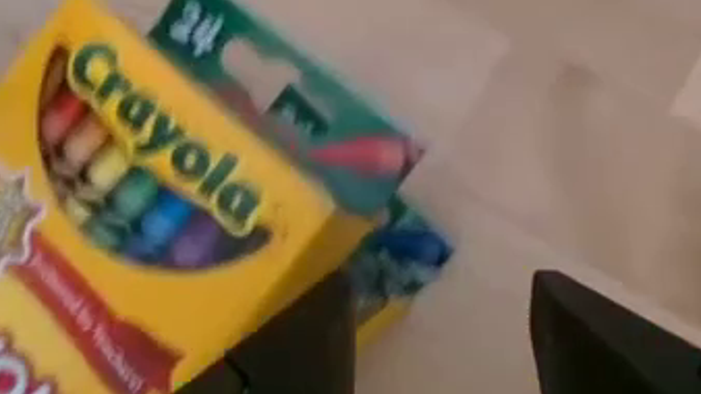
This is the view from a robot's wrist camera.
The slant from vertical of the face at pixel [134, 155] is 88°.
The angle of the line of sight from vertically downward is 15°.
